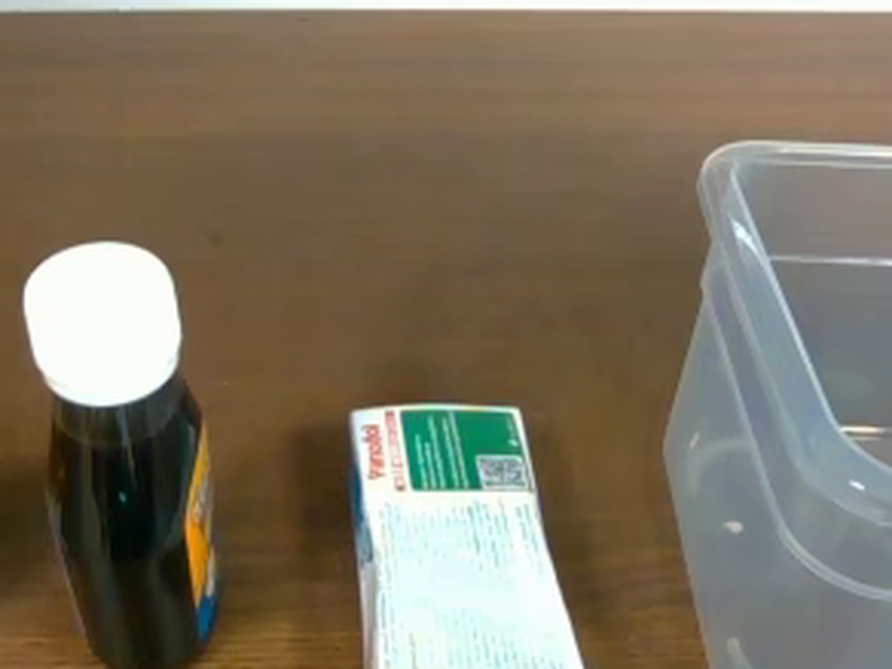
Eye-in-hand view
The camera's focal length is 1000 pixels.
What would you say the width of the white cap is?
Best guess: 29mm.
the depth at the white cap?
196mm from the camera.
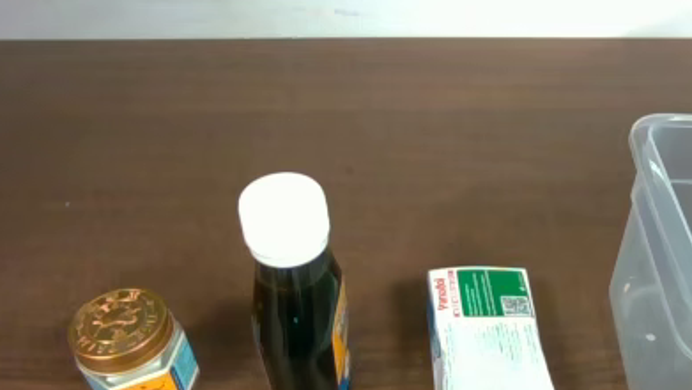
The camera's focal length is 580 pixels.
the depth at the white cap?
196mm from the camera.
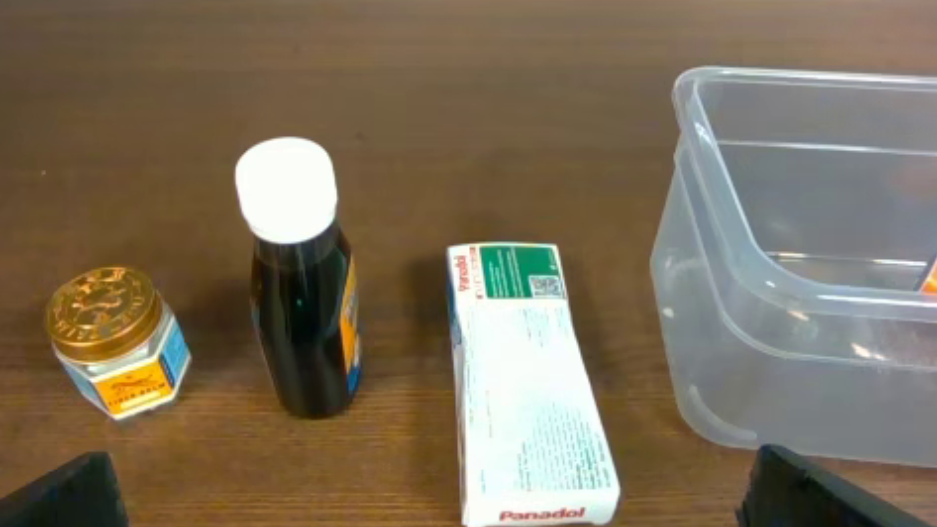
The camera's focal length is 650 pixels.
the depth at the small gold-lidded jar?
228mm from the camera.
